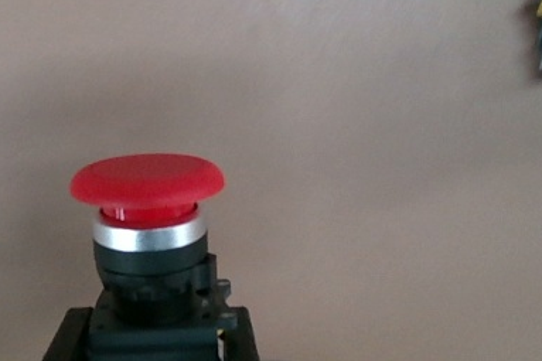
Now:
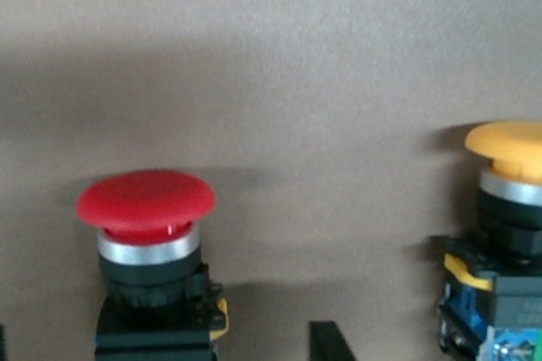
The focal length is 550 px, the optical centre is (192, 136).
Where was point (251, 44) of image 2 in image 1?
out of view
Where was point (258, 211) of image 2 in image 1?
[418, 3]
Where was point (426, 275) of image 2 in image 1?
[526, 25]
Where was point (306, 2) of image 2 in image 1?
out of view
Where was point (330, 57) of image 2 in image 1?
out of view
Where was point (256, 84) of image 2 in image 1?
out of view
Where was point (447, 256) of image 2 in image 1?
[539, 4]
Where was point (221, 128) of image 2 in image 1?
out of view
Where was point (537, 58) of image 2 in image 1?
out of view
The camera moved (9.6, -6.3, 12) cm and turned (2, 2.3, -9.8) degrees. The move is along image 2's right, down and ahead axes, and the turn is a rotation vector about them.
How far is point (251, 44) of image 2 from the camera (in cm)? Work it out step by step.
Match in image 1: out of view, so can't triangulate
Estimated depth ≈ 16.5 cm
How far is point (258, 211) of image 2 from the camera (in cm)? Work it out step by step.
Match in image 1: (418, 3)
Lens distortion: small
With the camera's turn undone = (418, 3) rotated by (-2, -2.3, 9.8) degrees = (408, 63)
Shift in x = 408 - 258 = 150 px
Pixels from centre = 408 - 192 = 216 px
Depth = (focal length × move right - pixels from centre × move ahead) / shift = (550 × 9.6 - 216 × 12) / 150 = (5280 - 2592) / 150 = 2688 / 150 = 17.9 cm
